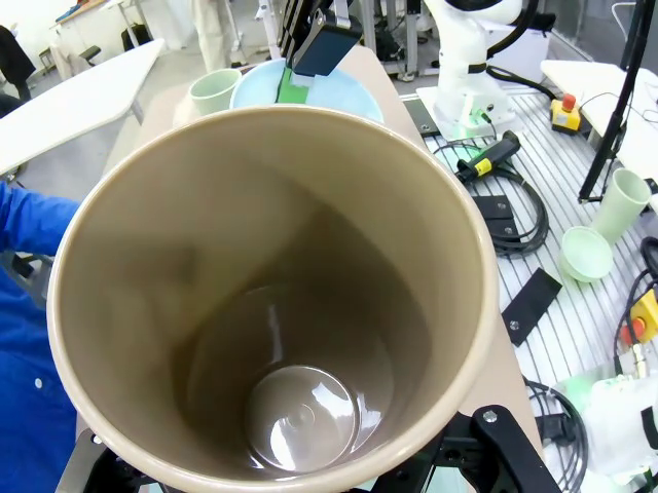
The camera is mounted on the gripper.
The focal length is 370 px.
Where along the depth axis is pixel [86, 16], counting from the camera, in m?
2.79 m

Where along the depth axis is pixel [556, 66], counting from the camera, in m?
0.88 m

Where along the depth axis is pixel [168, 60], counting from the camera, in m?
3.14 m

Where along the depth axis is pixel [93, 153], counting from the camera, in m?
2.40 m

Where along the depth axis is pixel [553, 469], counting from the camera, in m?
0.40 m

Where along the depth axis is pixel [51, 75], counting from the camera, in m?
3.69 m

